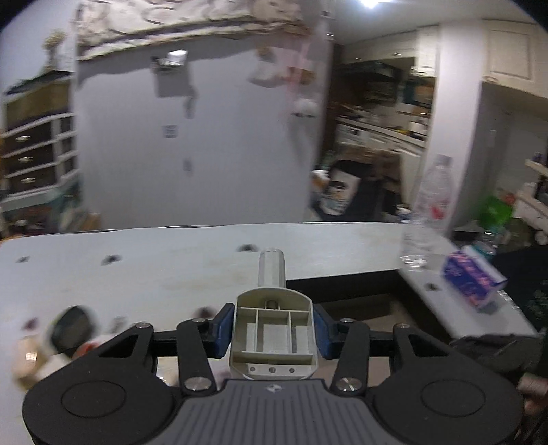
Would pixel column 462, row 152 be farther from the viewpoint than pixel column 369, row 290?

yes

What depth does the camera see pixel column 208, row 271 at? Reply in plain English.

Roughly 389mm from the viewpoint.

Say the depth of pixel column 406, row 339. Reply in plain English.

About 81mm from the camera.

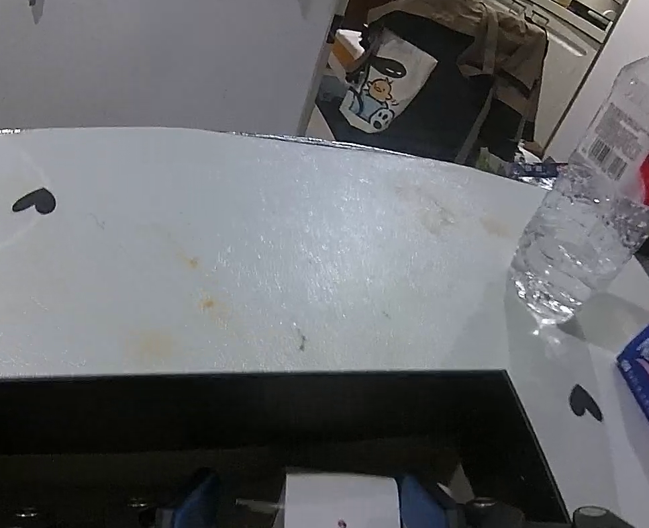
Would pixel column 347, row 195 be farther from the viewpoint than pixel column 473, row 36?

no

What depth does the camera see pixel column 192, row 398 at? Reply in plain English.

Roughly 133mm from the viewpoint.

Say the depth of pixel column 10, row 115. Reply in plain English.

About 845mm from the camera.

